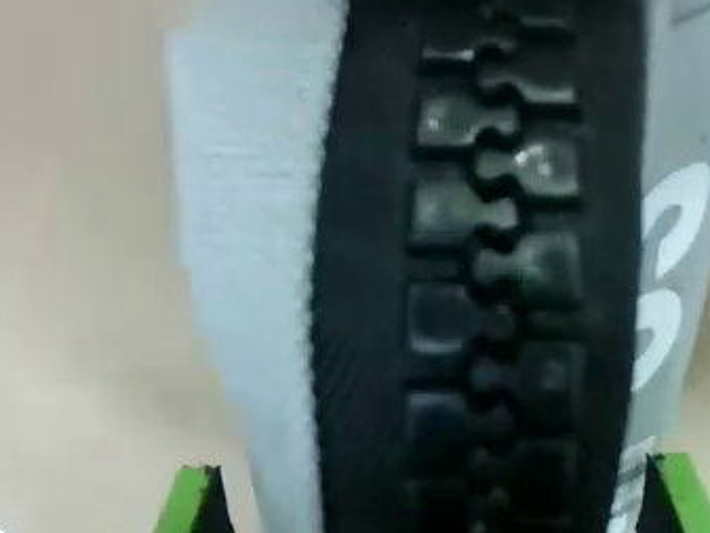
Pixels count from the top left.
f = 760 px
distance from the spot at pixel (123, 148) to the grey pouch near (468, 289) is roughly 0.099 m
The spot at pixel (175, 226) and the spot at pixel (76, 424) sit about 0.069 m from each other.
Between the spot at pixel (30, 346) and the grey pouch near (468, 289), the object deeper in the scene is the spot at pixel (30, 346).
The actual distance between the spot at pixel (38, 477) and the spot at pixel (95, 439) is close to 0.029 m.
